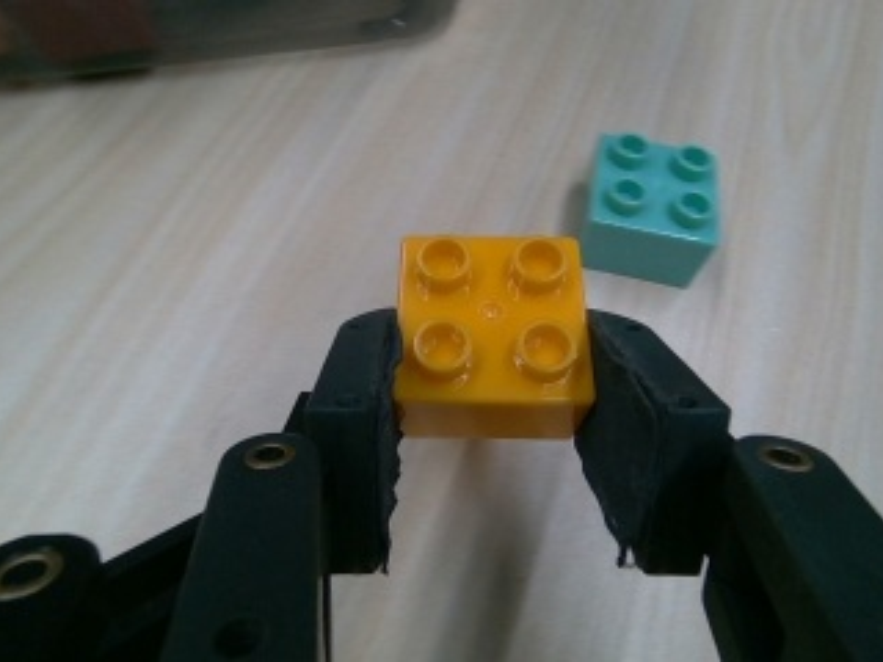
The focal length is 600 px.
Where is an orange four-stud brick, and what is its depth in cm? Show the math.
Pixel: (489, 337)
Edge pixels: (495, 238), (495, 437)
Size in the image = 437 − 238 = 199 px
Actual size ≈ 3.5 cm
Distance from the camera = focal length × actual size / size in the image = 600 × 3.5 / 199 = 10.6 cm
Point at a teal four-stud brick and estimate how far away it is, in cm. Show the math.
Pixel: (655, 208)
Edge pixels: (641, 277), (666, 145)
Size in the image = √((666 − 641)² + (277 − 145)²) = 134 px
Actual size ≈ 3.6 cm
Distance from the camera = focal length × actual size / size in the image = 600 × 3.6 / 134 = 16.1 cm
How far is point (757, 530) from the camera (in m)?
0.063
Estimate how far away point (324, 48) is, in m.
0.202
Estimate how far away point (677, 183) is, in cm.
15.3
